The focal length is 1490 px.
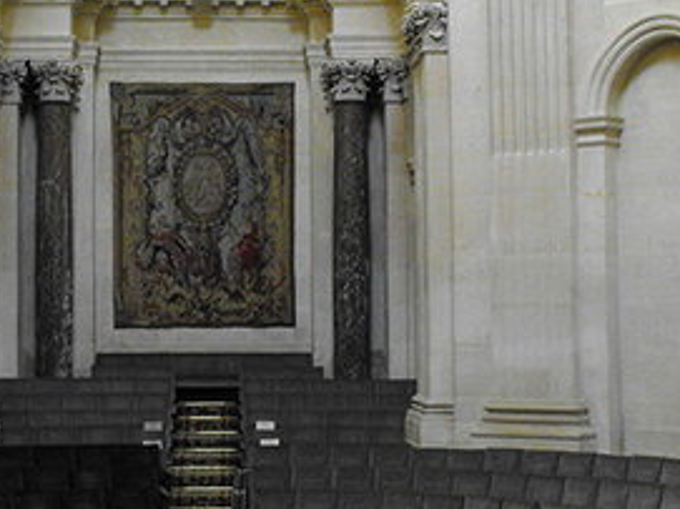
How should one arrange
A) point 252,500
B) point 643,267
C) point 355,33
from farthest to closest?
point 355,33
point 643,267
point 252,500

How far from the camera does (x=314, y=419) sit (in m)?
19.5

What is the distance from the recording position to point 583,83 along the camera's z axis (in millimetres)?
18382

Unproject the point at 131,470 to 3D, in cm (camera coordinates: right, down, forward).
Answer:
(-215, 222, 1536)

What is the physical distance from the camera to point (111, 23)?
26.1m

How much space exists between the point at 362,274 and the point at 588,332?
258 inches

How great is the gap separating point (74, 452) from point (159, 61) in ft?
37.6

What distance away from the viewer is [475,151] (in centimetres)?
1891

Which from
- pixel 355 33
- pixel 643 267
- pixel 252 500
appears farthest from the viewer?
pixel 355 33

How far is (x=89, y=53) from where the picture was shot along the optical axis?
83.7ft

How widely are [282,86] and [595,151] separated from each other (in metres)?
9.21

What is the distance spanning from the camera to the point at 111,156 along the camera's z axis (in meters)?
25.9

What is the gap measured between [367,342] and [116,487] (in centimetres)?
1008

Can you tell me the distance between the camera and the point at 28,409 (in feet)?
67.3

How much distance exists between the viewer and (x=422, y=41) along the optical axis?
63.6ft

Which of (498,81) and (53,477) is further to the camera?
(498,81)

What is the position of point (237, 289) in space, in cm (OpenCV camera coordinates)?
(-180, 61, 2606)

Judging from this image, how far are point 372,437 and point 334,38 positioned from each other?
7.76 meters

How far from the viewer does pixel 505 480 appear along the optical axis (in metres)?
14.6

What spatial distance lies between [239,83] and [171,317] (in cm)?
430

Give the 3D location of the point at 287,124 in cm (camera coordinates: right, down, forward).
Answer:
(-93, -231, 2630)

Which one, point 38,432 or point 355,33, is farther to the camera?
point 355,33
